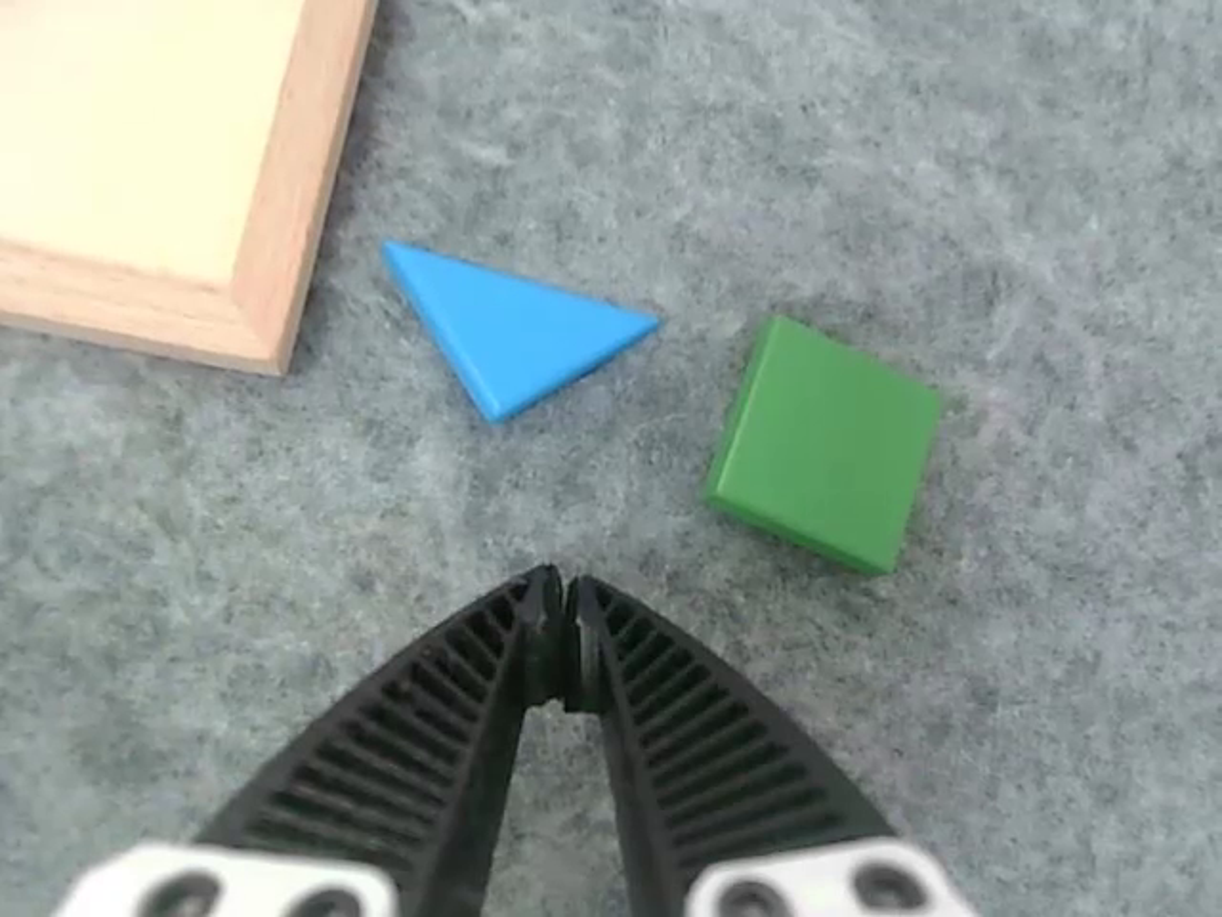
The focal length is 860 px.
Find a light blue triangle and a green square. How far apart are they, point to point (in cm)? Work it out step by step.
Light blue triangle: pixel (512, 335), depth ≈ 14.4 cm
Green square: pixel (825, 440), depth ≈ 15.2 cm
Difference in the image plane ≈ 5.7 cm
Depth difference = 15.2 - 14.4 = 0.8 cm
Distance = √(difference in the image plane² + depth difference²) = √(5.7² + 0.8²) = 5.8 cm
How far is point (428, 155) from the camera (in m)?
0.15
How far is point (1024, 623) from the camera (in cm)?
16.6
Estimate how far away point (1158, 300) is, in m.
0.19
